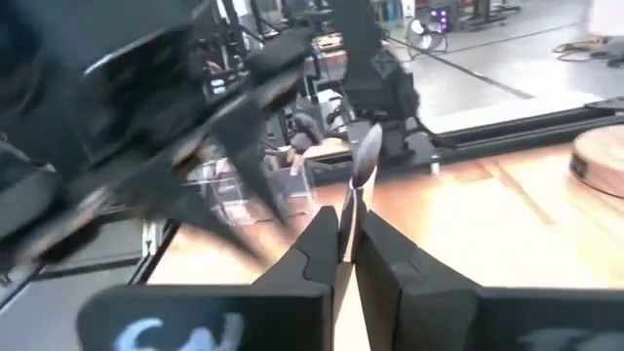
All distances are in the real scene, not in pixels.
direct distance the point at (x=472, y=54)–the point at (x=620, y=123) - 444.9 centimetres
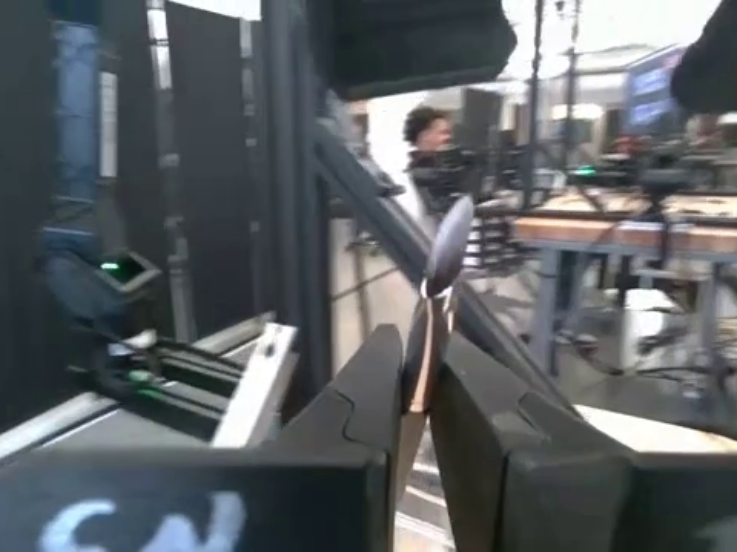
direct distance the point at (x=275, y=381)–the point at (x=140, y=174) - 217.2 centimetres
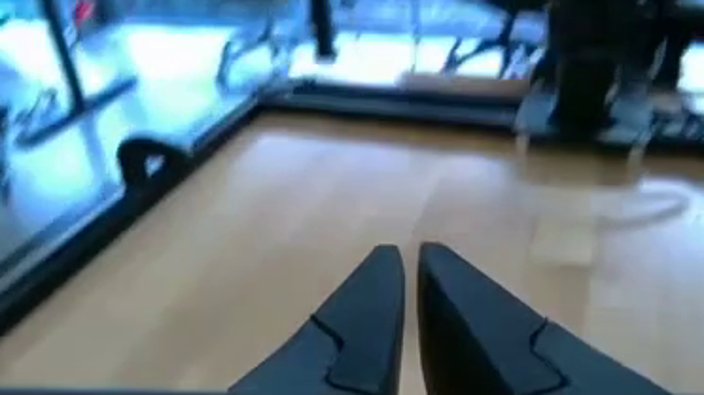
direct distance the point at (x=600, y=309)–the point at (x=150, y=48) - 397.5 centimetres
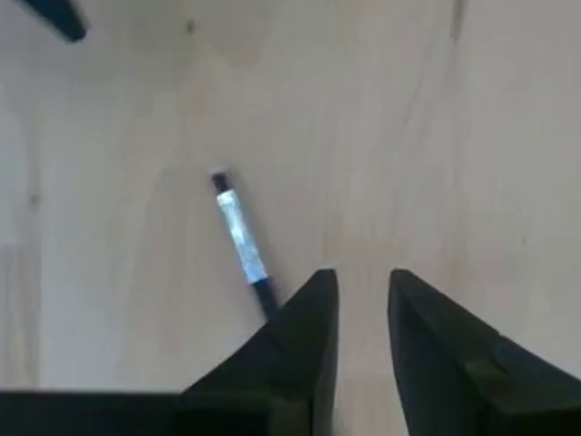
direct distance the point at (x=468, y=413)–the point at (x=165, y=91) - 14.0 centimetres
